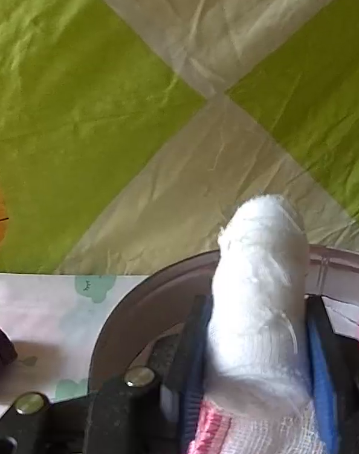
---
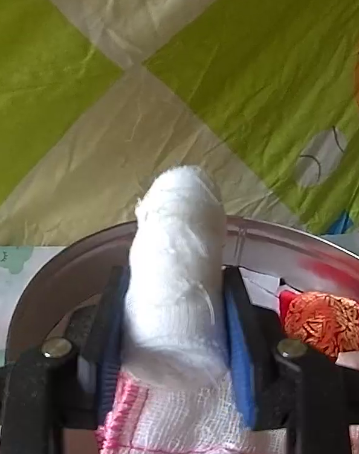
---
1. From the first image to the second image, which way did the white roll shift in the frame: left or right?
left
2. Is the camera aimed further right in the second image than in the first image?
yes
